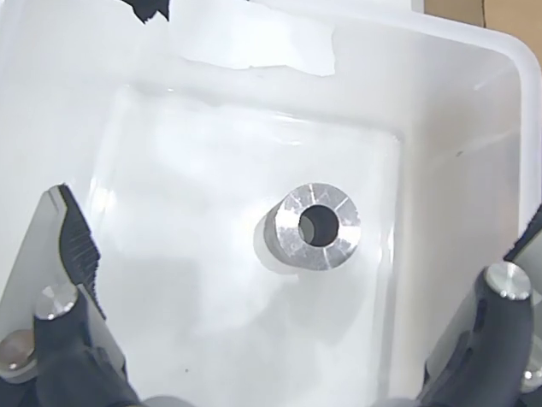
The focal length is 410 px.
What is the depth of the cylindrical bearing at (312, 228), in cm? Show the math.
True size ≈ 3.7 cm
Edges: (312, 183), (312, 269)
Size in pixels = 269 - 183 = 86 px
Distance = focal length · true size / size in pixels = 410 · 3.7 / 86 = 17.6 cm
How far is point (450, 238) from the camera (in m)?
0.192
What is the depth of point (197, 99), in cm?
23.3
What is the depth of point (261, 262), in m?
0.219
